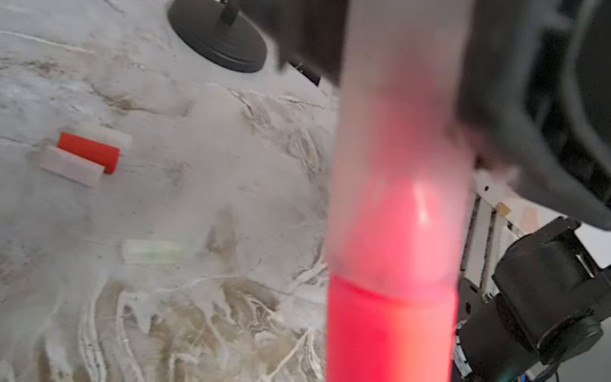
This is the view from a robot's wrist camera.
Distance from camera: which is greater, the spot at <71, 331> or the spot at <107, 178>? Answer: The spot at <107, 178>
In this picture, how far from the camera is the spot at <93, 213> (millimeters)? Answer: 363 mm
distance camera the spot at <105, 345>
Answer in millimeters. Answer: 305 mm
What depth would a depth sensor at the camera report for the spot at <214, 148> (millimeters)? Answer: 476 mm
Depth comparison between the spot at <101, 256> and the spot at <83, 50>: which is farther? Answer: The spot at <83, 50>
